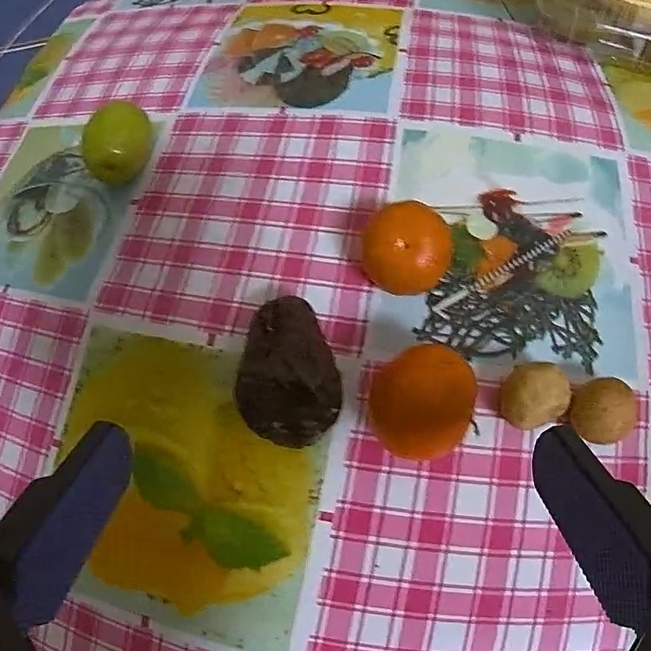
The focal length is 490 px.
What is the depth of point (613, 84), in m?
0.247
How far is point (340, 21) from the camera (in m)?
0.290
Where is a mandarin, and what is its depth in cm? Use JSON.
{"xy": [423, 399], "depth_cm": 14.5}
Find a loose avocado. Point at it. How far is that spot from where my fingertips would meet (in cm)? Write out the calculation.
Where the fingertips would meet: at (326, 408), depth ≈ 13.1 cm
Loose avocado: at (289, 376), depth ≈ 15.6 cm
Forward = object depth - fingertip depth = 15.6 - 13.1 = 2.5 cm
Right of the fingertips ≈ -1.2 cm
Down from the fingertips ≈ -0.4 cm
Straight-line distance = sqrt(forward^2 + right^2 + down^2) = sqrt(2.5^2 + (-1.2)^2 + (-0.4)^2) = 2.8 cm
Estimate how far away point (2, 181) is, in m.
0.257
